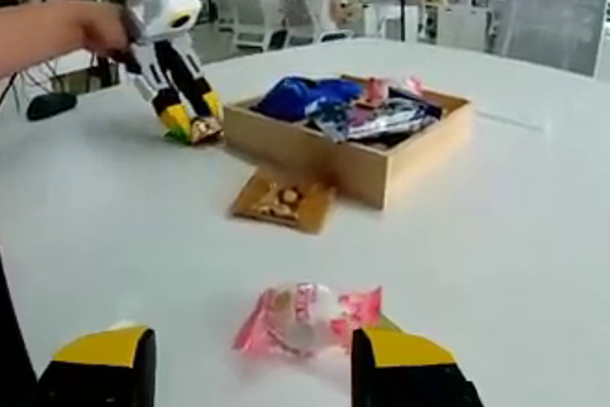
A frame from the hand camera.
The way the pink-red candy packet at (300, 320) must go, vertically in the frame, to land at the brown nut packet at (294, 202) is up.
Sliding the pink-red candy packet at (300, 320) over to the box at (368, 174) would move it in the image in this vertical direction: up.
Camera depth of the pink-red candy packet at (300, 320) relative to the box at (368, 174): closer.
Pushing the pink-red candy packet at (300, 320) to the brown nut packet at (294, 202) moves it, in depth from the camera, farther
